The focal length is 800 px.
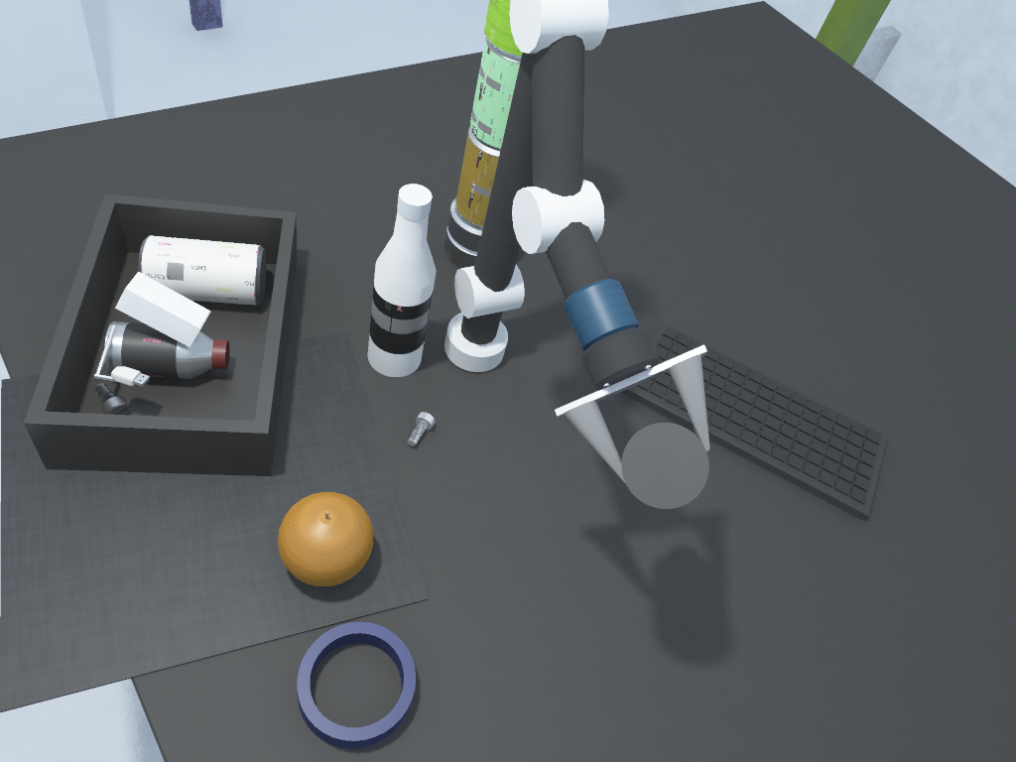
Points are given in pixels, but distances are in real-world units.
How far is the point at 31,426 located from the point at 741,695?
67.3 centimetres

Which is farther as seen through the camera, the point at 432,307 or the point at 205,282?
the point at 432,307

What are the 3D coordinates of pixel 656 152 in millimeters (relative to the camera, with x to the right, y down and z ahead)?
(232, -358, 1248)

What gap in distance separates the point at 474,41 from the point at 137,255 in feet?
6.978

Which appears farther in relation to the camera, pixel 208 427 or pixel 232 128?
pixel 232 128

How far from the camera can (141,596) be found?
0.681 metres

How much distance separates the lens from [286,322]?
849 mm

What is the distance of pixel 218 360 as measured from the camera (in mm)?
801

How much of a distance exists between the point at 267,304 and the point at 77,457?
0.870 feet

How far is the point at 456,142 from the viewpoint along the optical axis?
1164mm

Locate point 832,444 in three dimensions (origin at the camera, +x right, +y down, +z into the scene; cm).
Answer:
(37.5, 7.4, 92.0)

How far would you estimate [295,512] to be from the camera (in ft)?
2.243

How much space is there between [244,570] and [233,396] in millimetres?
192

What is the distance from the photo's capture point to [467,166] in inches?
35.53

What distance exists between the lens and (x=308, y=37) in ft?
8.406

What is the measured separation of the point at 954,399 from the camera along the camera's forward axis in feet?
3.388

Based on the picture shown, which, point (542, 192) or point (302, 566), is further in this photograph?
point (302, 566)
